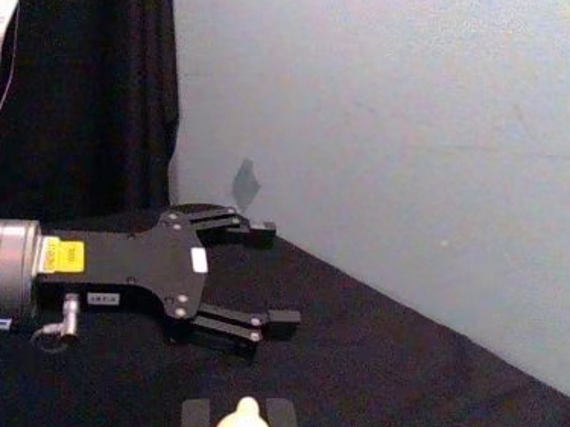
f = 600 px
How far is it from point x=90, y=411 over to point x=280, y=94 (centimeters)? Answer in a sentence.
The vector from point x=90, y=411 to point x=280, y=94 has a length of 44.9 centimeters.
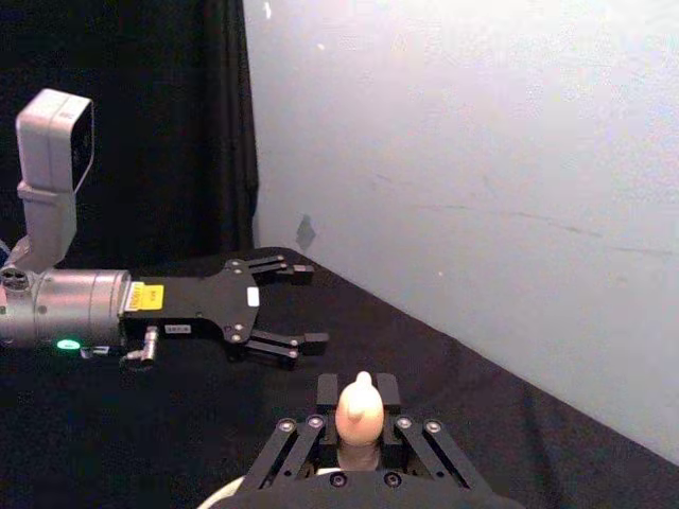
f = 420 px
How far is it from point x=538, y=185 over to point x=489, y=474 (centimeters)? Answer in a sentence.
The vector from point x=538, y=185 to point x=489, y=474 has a length of 27.4 centimeters.
